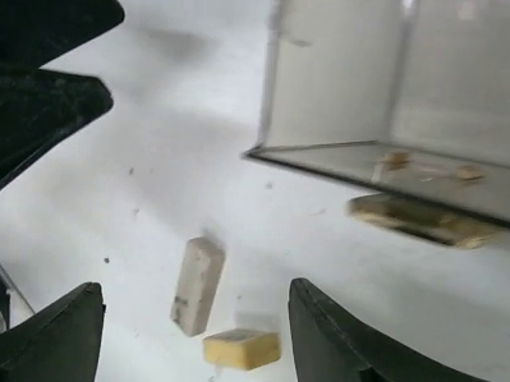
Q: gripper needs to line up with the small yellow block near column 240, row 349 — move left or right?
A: right
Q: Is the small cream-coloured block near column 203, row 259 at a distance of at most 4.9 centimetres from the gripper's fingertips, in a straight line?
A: no
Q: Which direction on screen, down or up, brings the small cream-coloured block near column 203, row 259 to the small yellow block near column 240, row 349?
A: down
